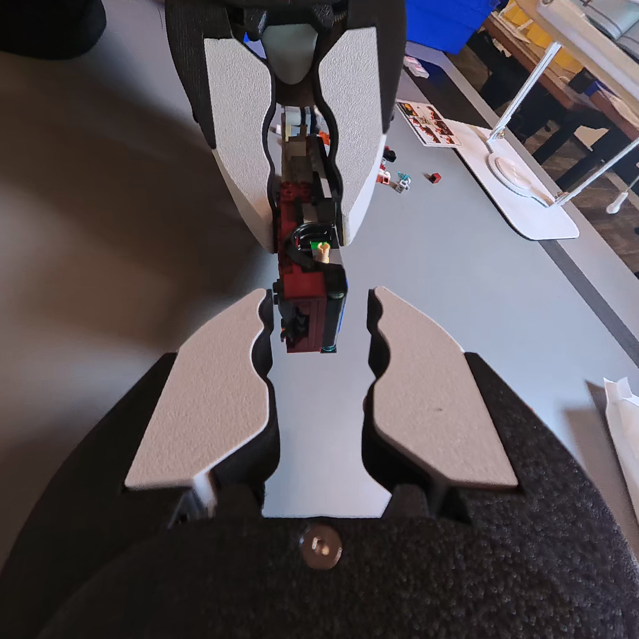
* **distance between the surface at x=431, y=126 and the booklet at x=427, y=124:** 0.8 centimetres
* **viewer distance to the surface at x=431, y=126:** 45.4 centimetres
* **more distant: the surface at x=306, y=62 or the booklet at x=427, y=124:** The booklet at x=427, y=124
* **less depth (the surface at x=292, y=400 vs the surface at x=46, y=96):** The surface at x=292, y=400
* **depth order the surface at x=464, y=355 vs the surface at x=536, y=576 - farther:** The surface at x=464, y=355
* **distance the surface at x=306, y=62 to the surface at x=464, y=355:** 16.3 centimetres
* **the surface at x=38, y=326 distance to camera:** 15.7 centimetres
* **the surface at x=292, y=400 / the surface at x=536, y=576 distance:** 14.9 centimetres
